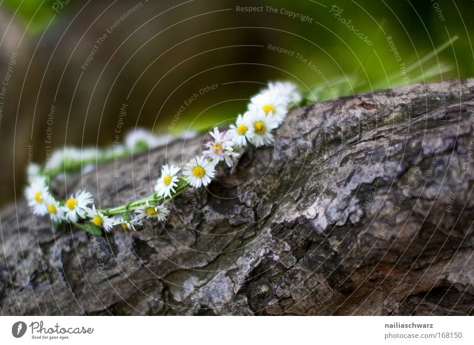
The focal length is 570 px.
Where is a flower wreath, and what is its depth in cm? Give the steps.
Position in the image: (169, 179)
Endpoints: (37, 214), (300, 101)
Size in pixels = √((300 − 37)² + (214 − 101)²) = 286 px
Physical size ≈ 15.7 cm
Distance from the camera = focal length × physical size ÷ size in pixels = 570 × 15.7 ÷ 286 = 31.3 cm
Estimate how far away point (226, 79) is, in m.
0.36
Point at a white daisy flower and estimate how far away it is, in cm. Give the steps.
Position in the image: (220, 148)
Endpoints: (214, 128), (229, 166)
Size in pixels = √((229 − 214)² + (166 − 128)²) = 41 px
Physical size ≈ 2.1 cm
Distance from the camera = focal length × physical size ÷ size in pixels = 570 × 2.1 ÷ 41 = 29.2 cm
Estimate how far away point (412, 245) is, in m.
0.28
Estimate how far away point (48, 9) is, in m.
0.37
